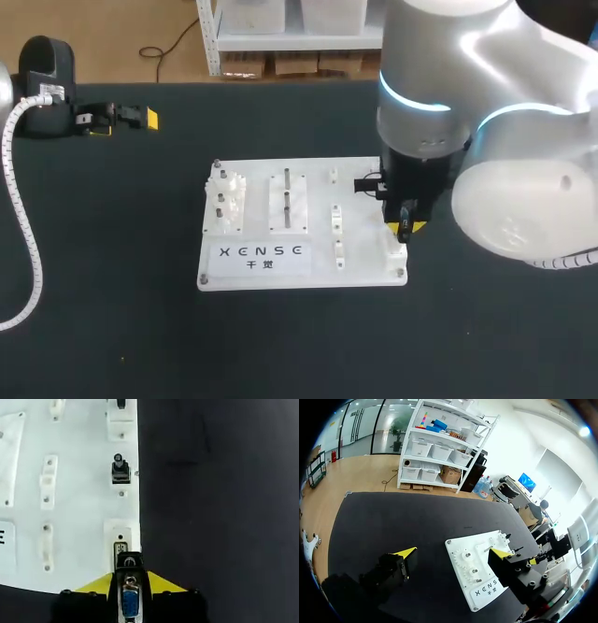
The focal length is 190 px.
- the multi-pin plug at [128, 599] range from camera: 3.8 inches
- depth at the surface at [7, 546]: 6.5 inches
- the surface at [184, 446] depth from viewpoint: 8.2 inches
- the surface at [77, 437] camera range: 7.3 inches
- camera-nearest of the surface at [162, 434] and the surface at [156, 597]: the surface at [156, 597]
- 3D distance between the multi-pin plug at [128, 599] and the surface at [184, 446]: 6.9 inches
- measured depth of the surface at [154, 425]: 8.1 inches
